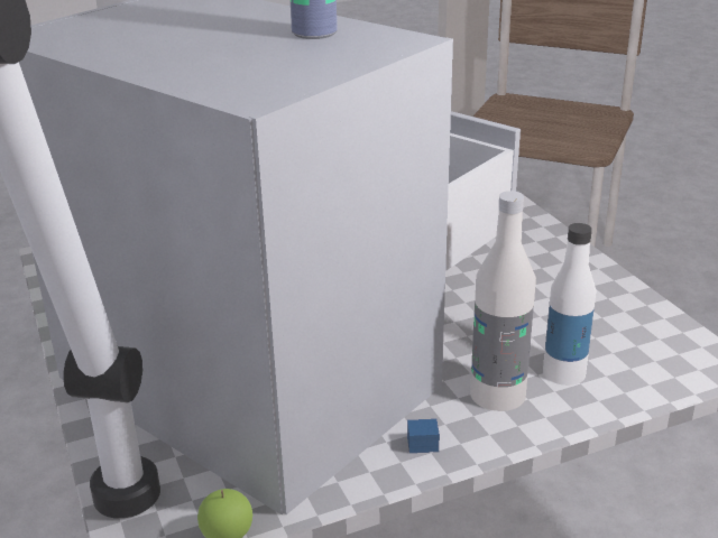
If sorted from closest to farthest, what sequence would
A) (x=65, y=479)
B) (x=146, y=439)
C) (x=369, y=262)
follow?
1. (x=369, y=262)
2. (x=146, y=439)
3. (x=65, y=479)

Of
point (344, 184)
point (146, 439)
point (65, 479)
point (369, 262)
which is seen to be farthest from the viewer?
point (65, 479)

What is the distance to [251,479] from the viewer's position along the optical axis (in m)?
1.115

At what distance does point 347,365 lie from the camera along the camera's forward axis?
1107 millimetres

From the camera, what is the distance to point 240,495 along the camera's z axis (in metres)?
1.060

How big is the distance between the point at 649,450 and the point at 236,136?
5.275ft

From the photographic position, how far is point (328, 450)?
113.1 cm

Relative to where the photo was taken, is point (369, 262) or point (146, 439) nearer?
point (369, 262)

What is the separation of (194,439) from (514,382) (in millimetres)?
420

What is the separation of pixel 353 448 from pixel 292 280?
0.301 m

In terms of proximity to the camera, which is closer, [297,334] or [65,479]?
[297,334]

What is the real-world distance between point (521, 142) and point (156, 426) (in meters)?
1.644

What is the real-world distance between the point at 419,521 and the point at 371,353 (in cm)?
96.1

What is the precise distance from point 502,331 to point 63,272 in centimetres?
55.4

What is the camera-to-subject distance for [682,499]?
2.034 m

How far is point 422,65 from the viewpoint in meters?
1.037

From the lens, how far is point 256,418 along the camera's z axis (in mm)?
1055

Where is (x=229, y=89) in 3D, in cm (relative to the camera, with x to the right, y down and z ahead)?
(-12.8, -17.8, 93.3)

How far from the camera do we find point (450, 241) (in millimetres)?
1238

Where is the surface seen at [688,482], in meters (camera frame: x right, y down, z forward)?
(0.729, 0.473, 2.079)

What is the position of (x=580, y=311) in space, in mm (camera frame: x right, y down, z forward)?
(294, 56, 1248)

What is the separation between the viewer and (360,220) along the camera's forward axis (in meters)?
1.037
